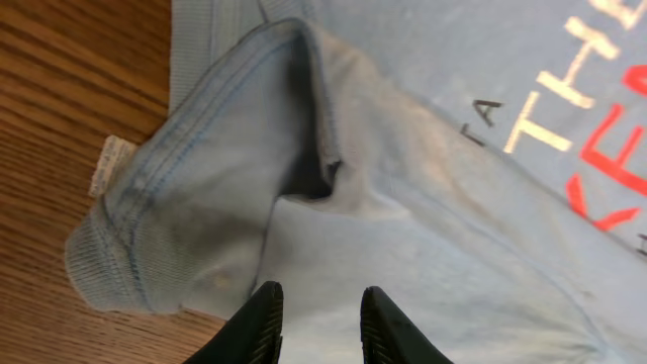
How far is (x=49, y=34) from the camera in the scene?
0.379 ft

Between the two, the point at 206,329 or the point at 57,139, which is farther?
the point at 206,329

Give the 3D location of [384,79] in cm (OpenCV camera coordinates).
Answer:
(2.6, -4.5, 14.1)

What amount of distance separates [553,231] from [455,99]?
9.7 centimetres

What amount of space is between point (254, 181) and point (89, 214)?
0.062m

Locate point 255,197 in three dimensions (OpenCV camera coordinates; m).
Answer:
(-0.030, 0.006, 0.143)

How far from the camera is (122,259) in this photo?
0.124 meters

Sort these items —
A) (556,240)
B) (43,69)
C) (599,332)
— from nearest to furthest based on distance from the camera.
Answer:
1. (43,69)
2. (556,240)
3. (599,332)

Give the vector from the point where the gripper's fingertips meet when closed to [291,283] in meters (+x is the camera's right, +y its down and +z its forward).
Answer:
(-0.015, 0.014, 0.060)

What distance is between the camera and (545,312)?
18.9 centimetres

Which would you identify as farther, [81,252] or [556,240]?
[556,240]

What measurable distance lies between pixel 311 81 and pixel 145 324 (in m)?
0.132

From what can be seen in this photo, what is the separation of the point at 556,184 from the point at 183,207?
18.4cm

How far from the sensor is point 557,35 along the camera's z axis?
0.151 meters

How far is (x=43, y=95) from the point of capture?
0.120 m

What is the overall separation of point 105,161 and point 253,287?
0.082m

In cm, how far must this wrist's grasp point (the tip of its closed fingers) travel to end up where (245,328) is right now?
3.3

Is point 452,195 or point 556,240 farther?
point 556,240

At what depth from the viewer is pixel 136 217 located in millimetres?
125

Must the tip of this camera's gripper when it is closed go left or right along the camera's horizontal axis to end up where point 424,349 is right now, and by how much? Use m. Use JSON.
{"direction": "right", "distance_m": 0.019}

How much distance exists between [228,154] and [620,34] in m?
0.192

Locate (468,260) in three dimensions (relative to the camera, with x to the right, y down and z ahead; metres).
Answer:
(0.075, 0.041, 0.172)

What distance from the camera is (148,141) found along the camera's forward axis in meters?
0.126

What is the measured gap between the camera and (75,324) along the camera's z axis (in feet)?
0.471

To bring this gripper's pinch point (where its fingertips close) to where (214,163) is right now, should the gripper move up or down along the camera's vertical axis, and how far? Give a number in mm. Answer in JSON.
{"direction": "up", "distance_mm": 42}

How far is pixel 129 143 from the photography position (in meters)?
0.130

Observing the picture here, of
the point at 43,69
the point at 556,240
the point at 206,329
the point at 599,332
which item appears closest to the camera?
the point at 43,69
